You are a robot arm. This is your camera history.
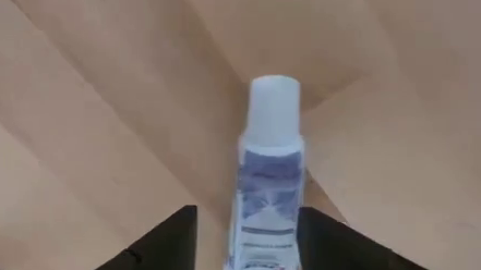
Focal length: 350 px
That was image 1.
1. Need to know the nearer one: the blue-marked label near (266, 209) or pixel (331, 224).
pixel (331, 224)
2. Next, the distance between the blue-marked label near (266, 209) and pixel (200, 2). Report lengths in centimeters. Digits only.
8
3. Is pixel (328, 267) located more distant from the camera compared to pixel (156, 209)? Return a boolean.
false
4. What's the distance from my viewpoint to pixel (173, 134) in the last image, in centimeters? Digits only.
14
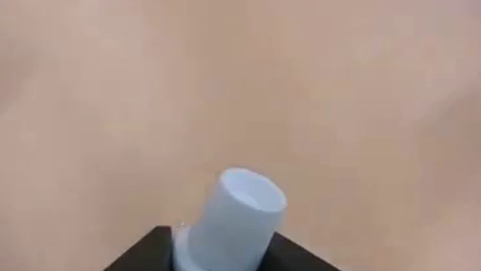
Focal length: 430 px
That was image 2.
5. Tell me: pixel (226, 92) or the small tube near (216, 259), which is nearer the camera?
small tube near (216, 259)
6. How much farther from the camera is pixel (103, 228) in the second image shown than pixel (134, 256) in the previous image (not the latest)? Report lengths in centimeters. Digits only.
9
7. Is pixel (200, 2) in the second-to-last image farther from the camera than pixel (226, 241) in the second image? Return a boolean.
true
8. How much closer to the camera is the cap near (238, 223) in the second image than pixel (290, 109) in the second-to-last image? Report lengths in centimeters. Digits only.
4
